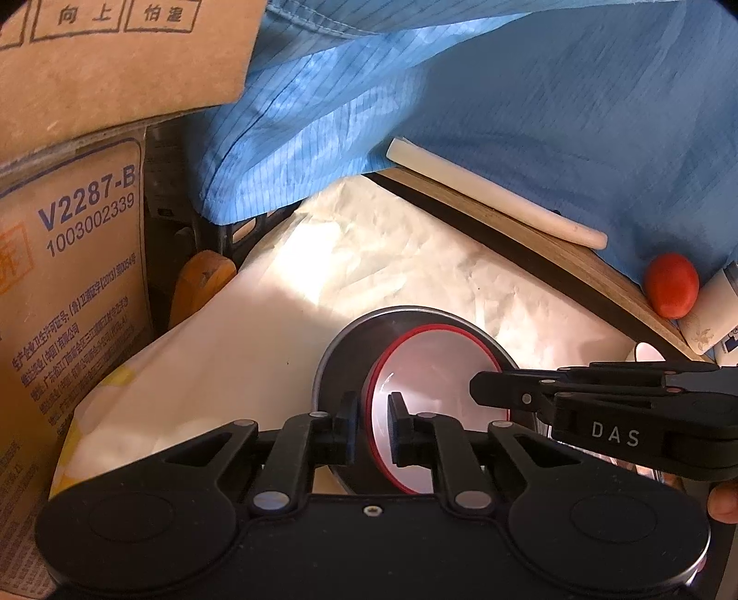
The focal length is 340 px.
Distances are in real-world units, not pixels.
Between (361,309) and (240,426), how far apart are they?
167 mm

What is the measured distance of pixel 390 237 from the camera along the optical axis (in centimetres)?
30.8

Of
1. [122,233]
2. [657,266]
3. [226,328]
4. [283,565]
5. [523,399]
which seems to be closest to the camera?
[283,565]

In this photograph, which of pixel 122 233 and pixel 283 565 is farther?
pixel 122 233

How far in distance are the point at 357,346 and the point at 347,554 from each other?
12.7cm

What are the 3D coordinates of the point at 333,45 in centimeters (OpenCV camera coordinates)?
(-1.6, -10.9, 10.8)

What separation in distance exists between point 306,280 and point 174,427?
0.466 ft

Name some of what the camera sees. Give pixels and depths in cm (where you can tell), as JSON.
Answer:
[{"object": "blue garment", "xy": [508, 116], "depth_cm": 25.4}, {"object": "white bottle", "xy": [715, 300]}, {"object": "cream rod", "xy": [488, 193], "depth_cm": 26.8}, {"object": "grey metal bowl", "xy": [346, 350], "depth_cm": 16.8}, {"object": "red tomato", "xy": [671, 285]}]

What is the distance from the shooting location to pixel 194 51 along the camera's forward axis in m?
0.061

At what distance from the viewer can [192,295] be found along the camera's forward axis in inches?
6.59

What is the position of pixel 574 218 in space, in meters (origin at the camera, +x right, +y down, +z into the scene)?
(0.209, -0.100, 0.307)

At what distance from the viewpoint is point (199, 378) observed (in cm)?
15.2

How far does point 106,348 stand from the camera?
133 millimetres

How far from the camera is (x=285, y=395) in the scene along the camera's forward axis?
0.615ft

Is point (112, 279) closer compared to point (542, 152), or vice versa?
point (112, 279)

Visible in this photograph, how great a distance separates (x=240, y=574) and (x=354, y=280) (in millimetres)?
238

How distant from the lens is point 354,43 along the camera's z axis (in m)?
0.121

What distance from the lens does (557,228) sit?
274mm
